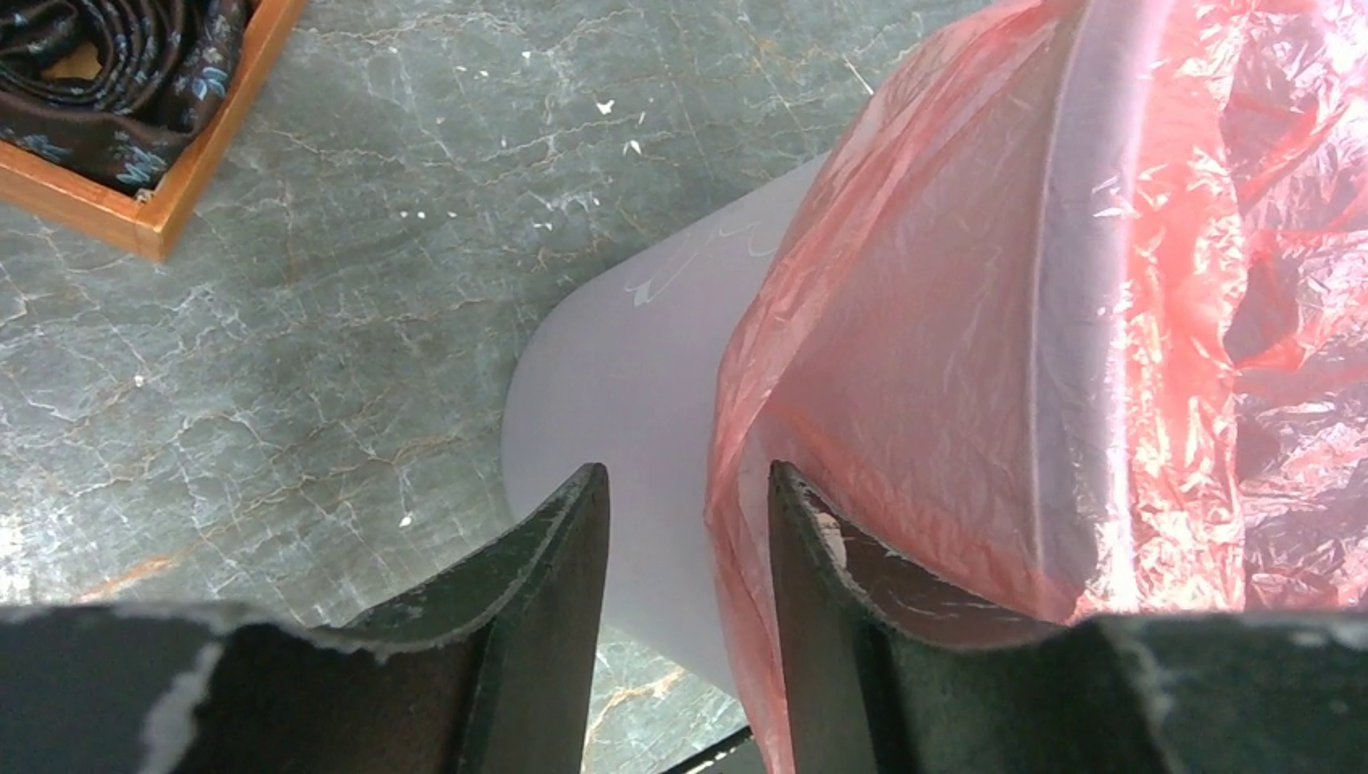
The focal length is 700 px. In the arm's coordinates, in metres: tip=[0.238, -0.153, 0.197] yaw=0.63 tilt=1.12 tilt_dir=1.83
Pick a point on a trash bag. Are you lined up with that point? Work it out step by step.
Trash bag: pixel (1047, 358)
Spot straight below the gripper: (427, 471)
Gap right in the image ≈ 0.012 m
Gap up in the image ≈ 0.017 m
Image right, in the arm's axes = (cos(yaw), sin(yaw)) = (cos(0.63), sin(0.63)) = (0.808, 0.589)
Image up, in the arm's axes = (-sin(yaw), cos(yaw)) = (-0.589, 0.808)
Move = gap right × image right + gap up × image up = 0.012 × (0.808, 0.589) + 0.017 × (-0.589, 0.808) = (0.000, 0.021) m
New position = tip + move = (0.238, -0.153) + (0.000, 0.021) = (0.238, -0.132) m
Distance to move = √(0.000² + 0.021²) = 0.021 m
Lined up (within 0.02 m)? 0.021 ≥ 0.02, so no
